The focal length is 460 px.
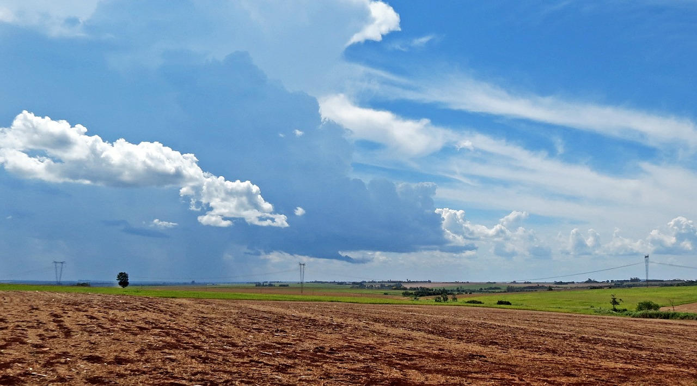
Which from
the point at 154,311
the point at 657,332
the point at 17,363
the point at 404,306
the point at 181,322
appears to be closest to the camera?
the point at 17,363

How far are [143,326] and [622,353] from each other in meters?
27.0

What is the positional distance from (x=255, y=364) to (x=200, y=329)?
10.1 m

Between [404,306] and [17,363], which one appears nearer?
[17,363]

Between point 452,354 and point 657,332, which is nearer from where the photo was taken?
point 452,354

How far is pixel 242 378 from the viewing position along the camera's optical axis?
45.7 ft

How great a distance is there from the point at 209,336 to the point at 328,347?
596 cm

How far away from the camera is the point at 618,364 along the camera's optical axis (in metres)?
22.5

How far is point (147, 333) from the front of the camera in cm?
2142

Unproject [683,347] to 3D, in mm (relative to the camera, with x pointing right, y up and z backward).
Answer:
(23542, -10844, -32219)

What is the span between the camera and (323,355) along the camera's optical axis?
1905 cm

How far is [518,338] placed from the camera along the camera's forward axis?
1219 inches

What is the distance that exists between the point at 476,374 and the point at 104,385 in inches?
498

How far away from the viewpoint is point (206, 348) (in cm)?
1873

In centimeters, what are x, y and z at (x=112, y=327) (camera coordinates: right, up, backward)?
(-1159, -662, -2252)

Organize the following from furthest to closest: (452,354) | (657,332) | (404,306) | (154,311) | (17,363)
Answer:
(404,306), (657,332), (154,311), (452,354), (17,363)

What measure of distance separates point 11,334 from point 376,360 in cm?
1489

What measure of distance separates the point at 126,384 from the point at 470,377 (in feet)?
37.6

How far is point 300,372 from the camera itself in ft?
51.1

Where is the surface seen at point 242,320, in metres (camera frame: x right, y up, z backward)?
(-7.35, -8.86, -31.84)

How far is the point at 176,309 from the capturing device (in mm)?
37156

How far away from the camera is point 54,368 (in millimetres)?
13398

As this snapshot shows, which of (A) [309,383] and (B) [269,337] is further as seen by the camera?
(B) [269,337]
